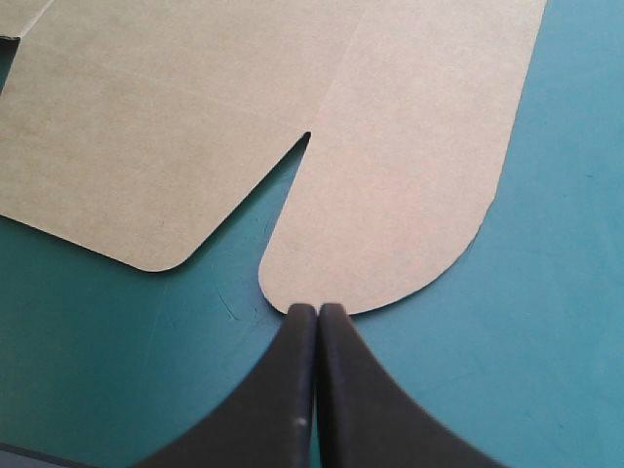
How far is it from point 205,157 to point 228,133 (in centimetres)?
1.9

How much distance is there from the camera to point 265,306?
22.2cm

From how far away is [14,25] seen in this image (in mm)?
285

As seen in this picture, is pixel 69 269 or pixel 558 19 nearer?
pixel 69 269

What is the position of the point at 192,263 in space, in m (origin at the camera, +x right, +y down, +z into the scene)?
(-0.057, 0.025, 0.230)

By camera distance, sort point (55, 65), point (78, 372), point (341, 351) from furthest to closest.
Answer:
point (55, 65) → point (78, 372) → point (341, 351)

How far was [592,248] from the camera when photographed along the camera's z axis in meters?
0.235

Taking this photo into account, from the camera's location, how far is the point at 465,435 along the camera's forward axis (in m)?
0.202

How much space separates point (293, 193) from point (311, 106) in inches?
2.11

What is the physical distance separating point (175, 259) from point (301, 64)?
0.430ft

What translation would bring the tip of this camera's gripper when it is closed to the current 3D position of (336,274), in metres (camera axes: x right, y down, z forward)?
(0.011, -0.002, 0.105)

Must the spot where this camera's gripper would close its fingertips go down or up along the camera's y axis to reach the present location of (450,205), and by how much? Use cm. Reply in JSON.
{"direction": "up", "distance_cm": 3.5}

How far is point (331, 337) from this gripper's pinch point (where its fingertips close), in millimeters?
25

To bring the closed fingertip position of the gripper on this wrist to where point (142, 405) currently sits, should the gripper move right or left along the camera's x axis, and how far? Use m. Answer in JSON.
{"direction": "left", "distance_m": 0.073}

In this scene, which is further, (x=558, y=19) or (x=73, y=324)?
(x=558, y=19)

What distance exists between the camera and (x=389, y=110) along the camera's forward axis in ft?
0.868

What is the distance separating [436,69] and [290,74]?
0.083 m

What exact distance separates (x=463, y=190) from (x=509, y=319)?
0.066 meters

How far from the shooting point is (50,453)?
0.198 metres

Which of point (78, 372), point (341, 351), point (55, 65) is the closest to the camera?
point (341, 351)

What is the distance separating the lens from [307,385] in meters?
0.082

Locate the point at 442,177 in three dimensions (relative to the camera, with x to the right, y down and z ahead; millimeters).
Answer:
(68, -17, 248)

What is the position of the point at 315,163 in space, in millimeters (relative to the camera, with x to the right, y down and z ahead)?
(2, -25, 251)

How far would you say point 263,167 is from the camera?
0.250m

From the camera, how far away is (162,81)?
27.1 cm

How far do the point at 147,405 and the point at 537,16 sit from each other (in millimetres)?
301

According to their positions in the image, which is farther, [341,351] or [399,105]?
[399,105]
